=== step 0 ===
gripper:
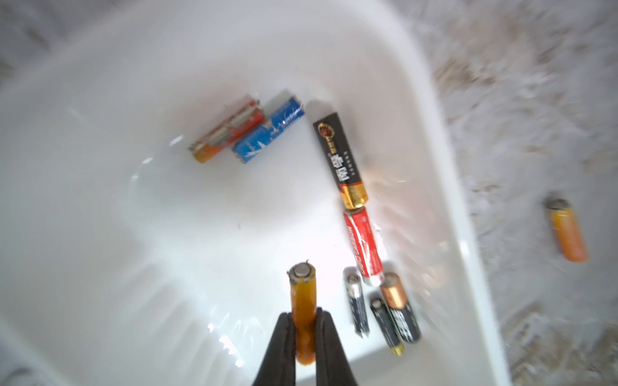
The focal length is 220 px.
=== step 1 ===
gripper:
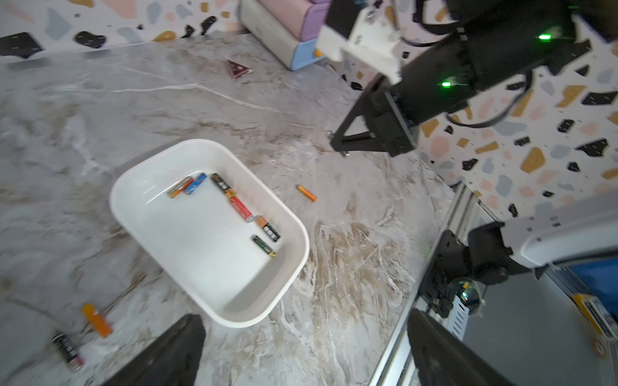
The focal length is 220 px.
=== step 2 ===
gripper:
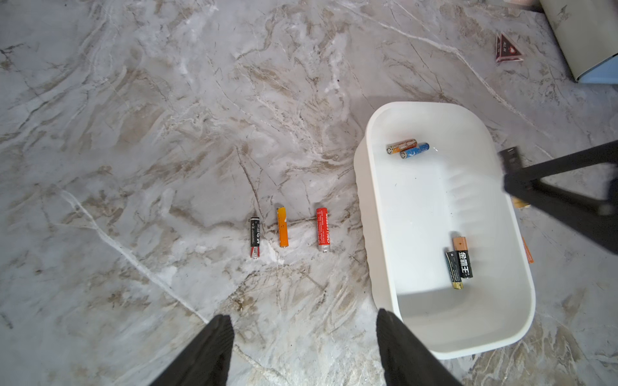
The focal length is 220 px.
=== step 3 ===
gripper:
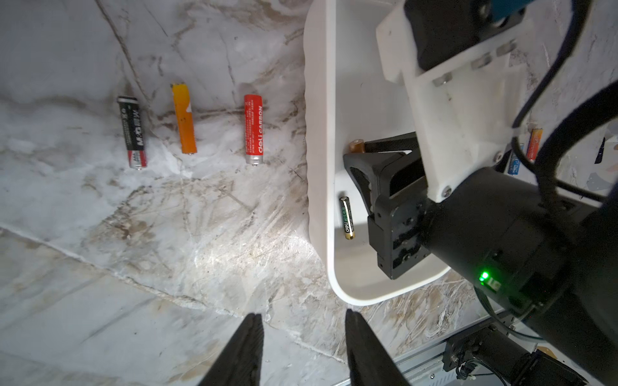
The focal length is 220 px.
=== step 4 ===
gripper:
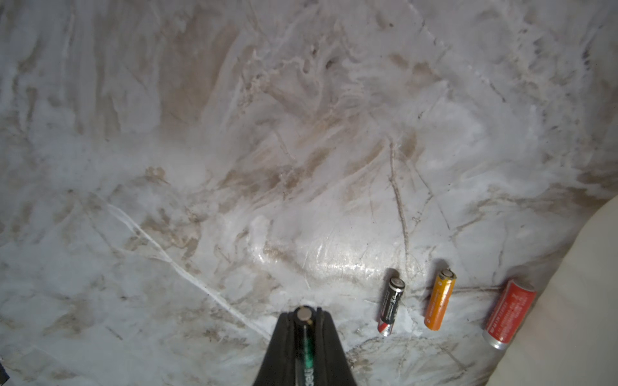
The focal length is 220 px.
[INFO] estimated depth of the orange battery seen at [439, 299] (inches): 5.8
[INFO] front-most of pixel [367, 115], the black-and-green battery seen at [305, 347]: black-and-green battery seen at [305, 347]
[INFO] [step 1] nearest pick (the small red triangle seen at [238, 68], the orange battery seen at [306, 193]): orange battery
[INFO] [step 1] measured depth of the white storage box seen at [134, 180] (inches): 11.1
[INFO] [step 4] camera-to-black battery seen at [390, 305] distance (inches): 5.9
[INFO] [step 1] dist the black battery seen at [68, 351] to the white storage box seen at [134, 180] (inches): 7.2
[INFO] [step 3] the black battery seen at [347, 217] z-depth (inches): 8.7
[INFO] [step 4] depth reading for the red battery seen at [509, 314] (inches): 5.7
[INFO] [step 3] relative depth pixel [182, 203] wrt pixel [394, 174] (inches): 1.6
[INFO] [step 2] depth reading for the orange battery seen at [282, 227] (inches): 9.7
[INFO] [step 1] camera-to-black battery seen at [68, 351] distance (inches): 9.0
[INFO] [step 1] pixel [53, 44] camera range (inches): 15.0
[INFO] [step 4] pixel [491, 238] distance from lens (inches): 5.5
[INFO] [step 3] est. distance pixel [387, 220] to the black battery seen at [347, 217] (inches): 3.9
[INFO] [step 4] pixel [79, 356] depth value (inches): 7.8
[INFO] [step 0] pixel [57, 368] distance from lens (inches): 3.4
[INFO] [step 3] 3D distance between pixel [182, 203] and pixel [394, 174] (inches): 6.2
